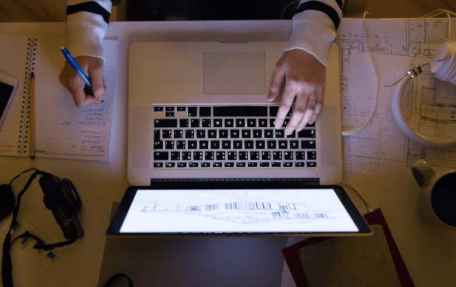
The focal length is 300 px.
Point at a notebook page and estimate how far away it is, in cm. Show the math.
Location: (64, 112)
Endpoints: (62, 39), (78, 157)
Apparent size = sqrt((78 - 62)**2 + (157 - 39)**2) = 119 px
Real size ~ 21.2 cm
Distance = focal length * real size / apparent size = 300 * 21.2 / 119 = 53.4 cm
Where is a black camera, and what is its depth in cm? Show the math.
Location: (62, 203)
Endpoints: (48, 173), (78, 238)
Apparent size = sqrt((78 - 48)**2 + (238 - 173)**2) = 72 px
Real size ~ 11.4 cm
Distance = focal length * real size / apparent size = 300 * 11.4 / 72 = 47.5 cm
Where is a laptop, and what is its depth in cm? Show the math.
Location: (223, 117)
Endpoints: (129, 98), (340, 139)
Apparent size = sqrt((340 - 129)**2 + (139 - 98)**2) = 215 px
Real size ~ 36.1 cm
Distance = focal length * real size / apparent size = 300 * 36.1 / 215 = 50.4 cm
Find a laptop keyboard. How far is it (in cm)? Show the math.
Location: (228, 139)
Endpoints: (154, 132), (315, 145)
Apparent size = sqrt((315 - 154)**2 + (145 - 132)**2) = 162 px
Real size ~ 27.0 cm
Distance = focal length * real size / apparent size = 300 * 27.0 / 162 = 50.0 cm
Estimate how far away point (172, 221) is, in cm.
42.4
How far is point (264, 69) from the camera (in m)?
0.513
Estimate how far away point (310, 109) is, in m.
0.491
